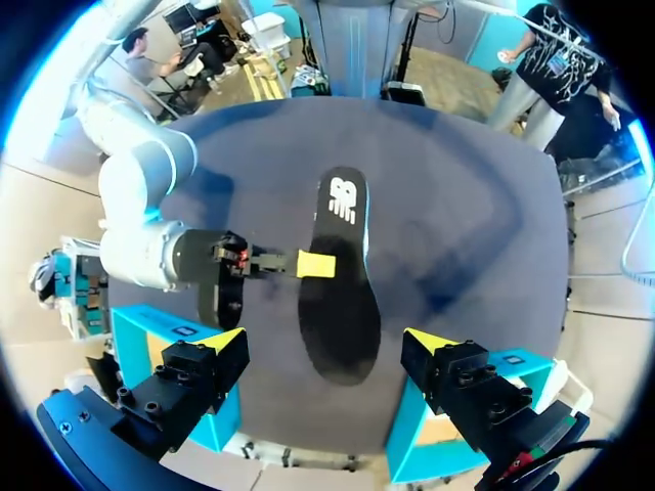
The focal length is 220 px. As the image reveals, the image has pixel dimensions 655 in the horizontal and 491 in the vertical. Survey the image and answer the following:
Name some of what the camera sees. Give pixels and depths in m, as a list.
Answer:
- insole [338, 287]: 0.224 m

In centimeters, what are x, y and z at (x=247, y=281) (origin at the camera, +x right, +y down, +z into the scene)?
(-17.8, 7.1, 46.4)

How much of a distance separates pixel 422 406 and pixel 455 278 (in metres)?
0.28

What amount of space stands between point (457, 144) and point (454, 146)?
15 mm

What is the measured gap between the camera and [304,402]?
1.391 ft

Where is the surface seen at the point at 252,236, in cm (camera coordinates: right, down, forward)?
(-16.7, -3.1, 47.2)

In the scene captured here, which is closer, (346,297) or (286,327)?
(346,297)

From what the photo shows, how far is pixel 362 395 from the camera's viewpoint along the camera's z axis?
412 mm

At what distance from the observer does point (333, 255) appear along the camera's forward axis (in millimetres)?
230

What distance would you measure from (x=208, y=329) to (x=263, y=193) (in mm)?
357

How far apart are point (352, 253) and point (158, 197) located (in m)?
0.28

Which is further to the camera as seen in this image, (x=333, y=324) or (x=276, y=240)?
(x=276, y=240)

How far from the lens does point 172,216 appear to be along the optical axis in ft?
1.66

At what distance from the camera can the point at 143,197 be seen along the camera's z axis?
0.21 m

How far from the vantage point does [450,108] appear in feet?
4.00

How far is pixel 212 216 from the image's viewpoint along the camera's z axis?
489mm

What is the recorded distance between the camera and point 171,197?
1.680 feet

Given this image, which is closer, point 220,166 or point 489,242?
point 489,242
